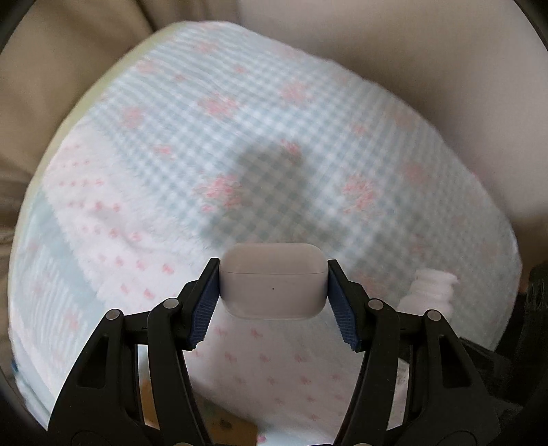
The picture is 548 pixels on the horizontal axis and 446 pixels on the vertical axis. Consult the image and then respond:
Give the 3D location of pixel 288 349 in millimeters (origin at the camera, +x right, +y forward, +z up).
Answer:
(17, 204, -153)

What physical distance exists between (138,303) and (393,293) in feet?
1.042

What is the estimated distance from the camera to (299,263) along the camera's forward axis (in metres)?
0.100

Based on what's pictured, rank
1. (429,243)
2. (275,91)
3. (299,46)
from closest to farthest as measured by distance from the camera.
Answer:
(429,243) → (275,91) → (299,46)

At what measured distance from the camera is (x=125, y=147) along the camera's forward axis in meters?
0.254

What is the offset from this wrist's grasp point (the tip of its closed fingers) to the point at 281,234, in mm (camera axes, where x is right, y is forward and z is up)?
(9, 99, 13)

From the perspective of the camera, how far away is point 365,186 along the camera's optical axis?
24.1cm

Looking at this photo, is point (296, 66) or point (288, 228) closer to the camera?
point (288, 228)

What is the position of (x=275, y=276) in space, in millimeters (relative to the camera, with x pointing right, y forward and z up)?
(1, 99, -29)

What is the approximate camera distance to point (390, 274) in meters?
0.218

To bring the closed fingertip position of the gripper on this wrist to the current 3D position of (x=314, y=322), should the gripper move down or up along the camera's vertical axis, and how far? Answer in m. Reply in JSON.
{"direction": "down", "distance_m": 0.085}

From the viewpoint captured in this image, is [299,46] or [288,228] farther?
[299,46]

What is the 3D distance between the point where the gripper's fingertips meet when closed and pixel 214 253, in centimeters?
11.5

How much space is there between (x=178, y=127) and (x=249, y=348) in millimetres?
298

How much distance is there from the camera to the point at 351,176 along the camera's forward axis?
0.798ft

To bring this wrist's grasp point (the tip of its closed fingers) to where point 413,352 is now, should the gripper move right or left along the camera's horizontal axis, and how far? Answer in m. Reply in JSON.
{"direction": "right", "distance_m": 0.054}

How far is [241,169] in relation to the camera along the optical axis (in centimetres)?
24.5

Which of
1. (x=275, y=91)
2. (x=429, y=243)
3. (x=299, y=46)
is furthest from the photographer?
(x=299, y=46)

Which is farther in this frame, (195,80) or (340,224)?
(195,80)

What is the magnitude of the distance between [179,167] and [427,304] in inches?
14.59

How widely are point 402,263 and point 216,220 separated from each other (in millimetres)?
229

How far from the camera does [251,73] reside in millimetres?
280

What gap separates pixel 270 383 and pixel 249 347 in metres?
0.059

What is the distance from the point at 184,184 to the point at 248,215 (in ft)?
0.295

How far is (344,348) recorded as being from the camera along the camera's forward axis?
7.96 inches

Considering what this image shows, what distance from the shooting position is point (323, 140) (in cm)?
25.3

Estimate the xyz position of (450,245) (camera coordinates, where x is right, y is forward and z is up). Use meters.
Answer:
(0.255, 0.223, -0.044)
